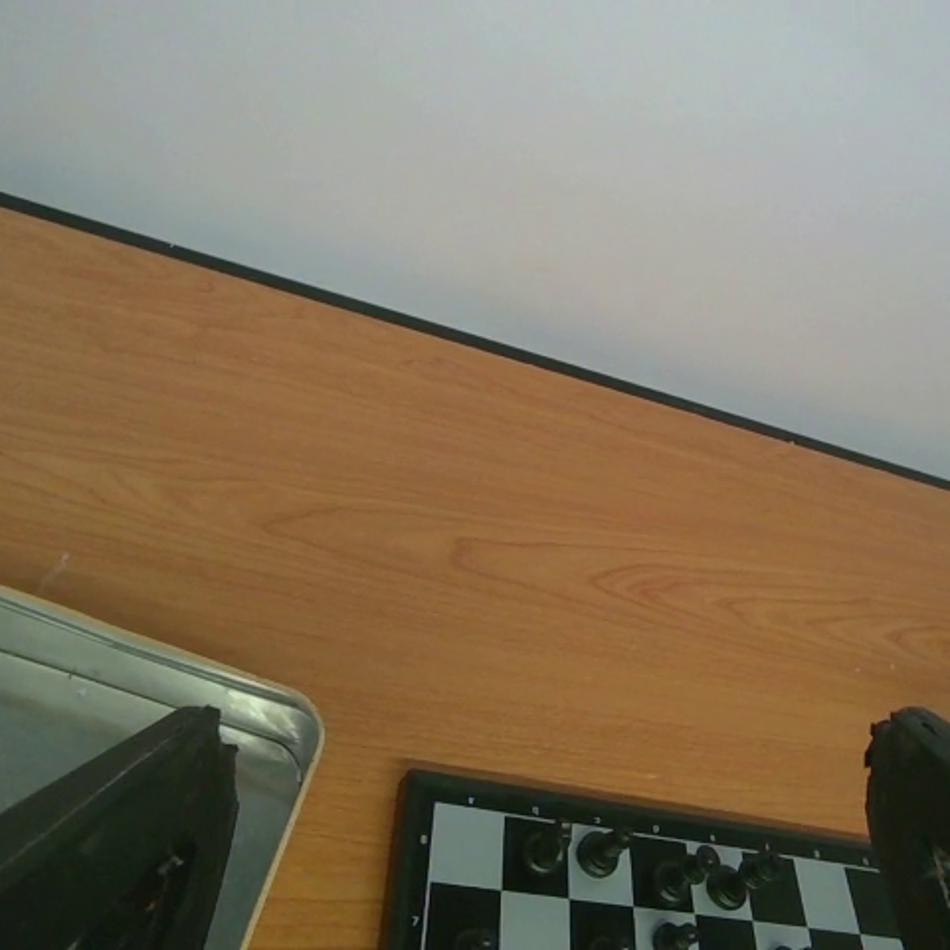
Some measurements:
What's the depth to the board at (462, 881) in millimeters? 324
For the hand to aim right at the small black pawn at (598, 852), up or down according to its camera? down
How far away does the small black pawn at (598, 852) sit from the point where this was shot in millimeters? 345
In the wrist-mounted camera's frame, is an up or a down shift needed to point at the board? down
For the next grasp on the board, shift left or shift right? left
